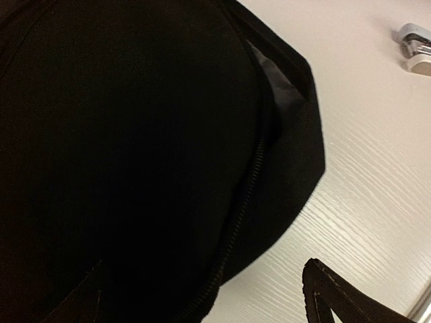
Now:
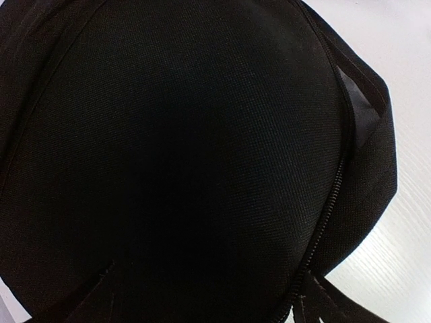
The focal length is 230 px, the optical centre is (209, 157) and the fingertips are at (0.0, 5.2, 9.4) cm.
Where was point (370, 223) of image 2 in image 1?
[299, 205]
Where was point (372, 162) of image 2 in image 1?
[296, 143]
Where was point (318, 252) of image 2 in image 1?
[244, 234]
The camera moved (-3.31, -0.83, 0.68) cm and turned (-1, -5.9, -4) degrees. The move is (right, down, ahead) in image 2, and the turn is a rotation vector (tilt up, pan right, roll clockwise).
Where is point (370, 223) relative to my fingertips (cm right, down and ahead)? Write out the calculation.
In image 1: (299, 205)
Lens distortion: too large to triangulate
Estimated depth ~ 9.8 cm
Right of the camera ~ 8.6 cm
Down from the camera ~ 3.5 cm
From the fingertips = (right, down, depth) - fingertips = (8.6, 3.5, 9.8) - (0.0, 5.2, 9.4) = (8.6, -1.7, 0.4) cm
Would closing now pinch that exact spot? no
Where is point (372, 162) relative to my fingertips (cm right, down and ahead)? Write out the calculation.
In image 1: (296, 143)
Lens distortion: too large to triangulate
Estimated depth ~ 10.2 cm
Right of the camera ~ 8.7 cm
Down from the camera ~ 0.3 cm
From the fingertips = (right, down, depth) - fingertips = (8.7, 0.3, 10.2) - (0.0, 5.2, 9.4) = (8.7, -4.9, 0.8) cm
Would closing now pinch that exact spot? no
